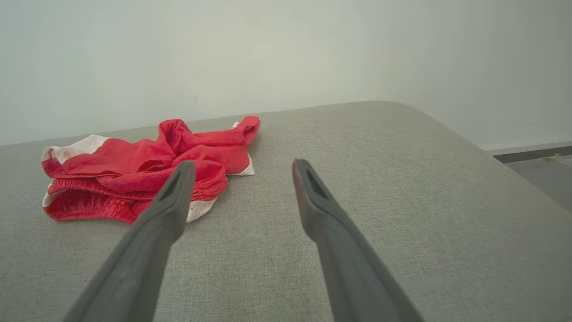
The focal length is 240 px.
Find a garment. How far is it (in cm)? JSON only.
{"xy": [148, 169], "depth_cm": 27.5}
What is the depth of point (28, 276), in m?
0.229
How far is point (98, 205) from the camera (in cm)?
27.5
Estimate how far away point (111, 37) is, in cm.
56.9
